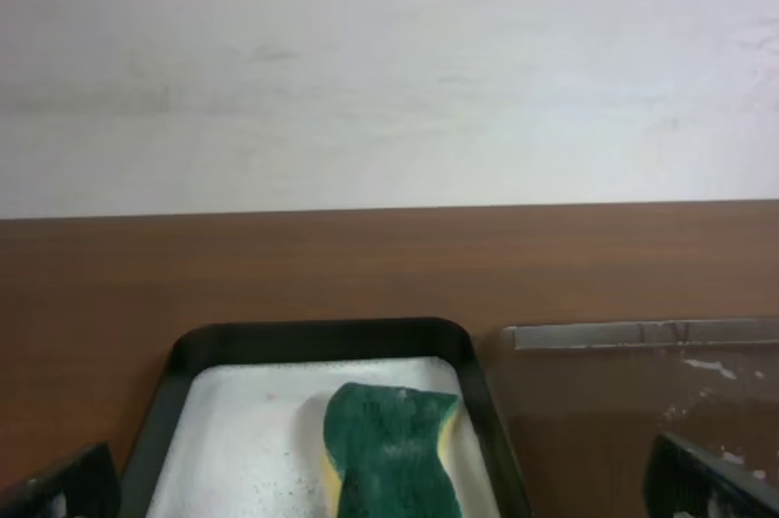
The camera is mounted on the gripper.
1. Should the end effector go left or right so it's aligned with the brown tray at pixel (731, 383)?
Right
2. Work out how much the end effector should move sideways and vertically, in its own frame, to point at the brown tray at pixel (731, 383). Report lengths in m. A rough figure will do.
Right: 0.24 meters and down: 0.16 meters
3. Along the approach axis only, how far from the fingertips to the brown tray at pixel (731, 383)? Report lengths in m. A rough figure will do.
0.23 meters
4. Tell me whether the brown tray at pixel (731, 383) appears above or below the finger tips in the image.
Above
